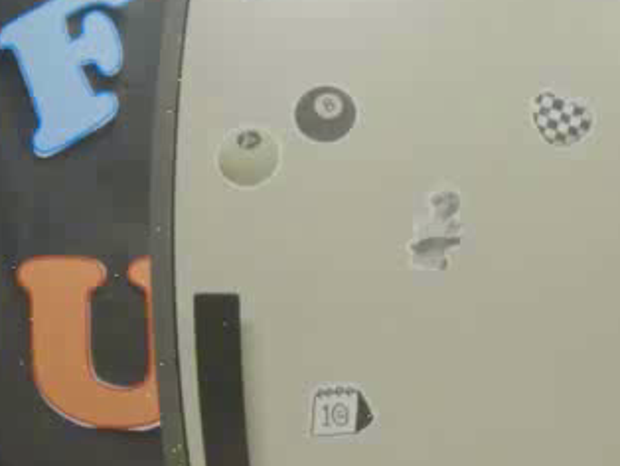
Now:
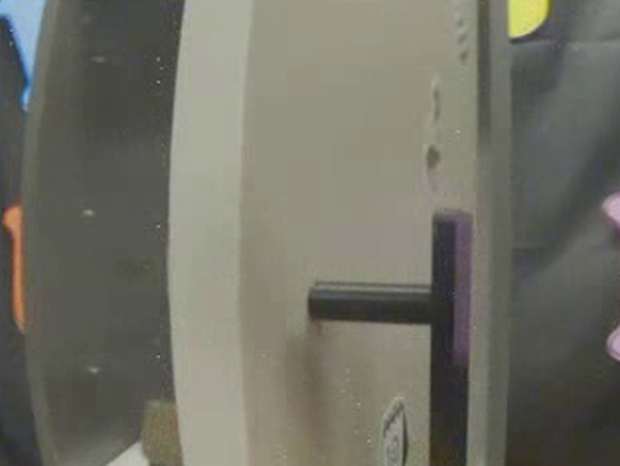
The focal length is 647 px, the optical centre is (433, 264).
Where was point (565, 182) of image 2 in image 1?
hidden
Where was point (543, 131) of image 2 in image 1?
hidden
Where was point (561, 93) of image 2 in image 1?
hidden
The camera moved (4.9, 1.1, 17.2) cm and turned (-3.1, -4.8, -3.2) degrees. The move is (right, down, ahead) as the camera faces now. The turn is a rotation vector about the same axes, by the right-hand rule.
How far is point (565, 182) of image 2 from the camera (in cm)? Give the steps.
Same point in image 1: hidden, so can't triangulate
Depth ≈ 101.1 cm
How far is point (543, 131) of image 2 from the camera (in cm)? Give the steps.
Same point in image 1: hidden, so can't triangulate
Depth ≈ 100.9 cm
